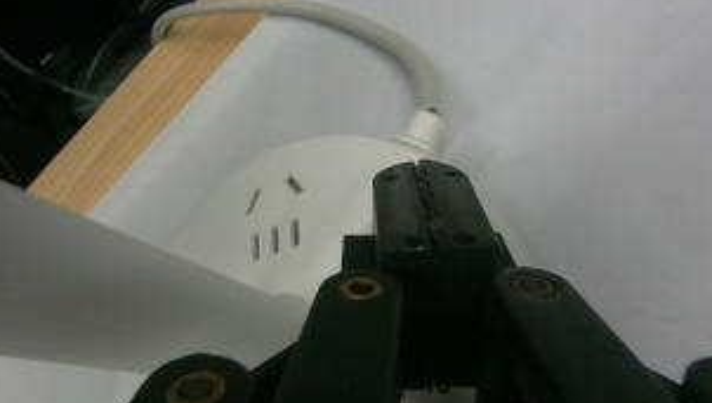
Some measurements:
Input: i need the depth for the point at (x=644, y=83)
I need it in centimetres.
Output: 13.6 cm
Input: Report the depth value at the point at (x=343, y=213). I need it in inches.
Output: 5.1 in
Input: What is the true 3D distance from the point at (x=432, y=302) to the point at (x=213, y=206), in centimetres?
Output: 9.3 cm
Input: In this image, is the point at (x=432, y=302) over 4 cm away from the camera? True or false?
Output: true
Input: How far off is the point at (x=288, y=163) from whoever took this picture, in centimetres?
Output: 14.6 cm
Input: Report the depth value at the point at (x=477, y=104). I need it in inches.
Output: 6.3 in
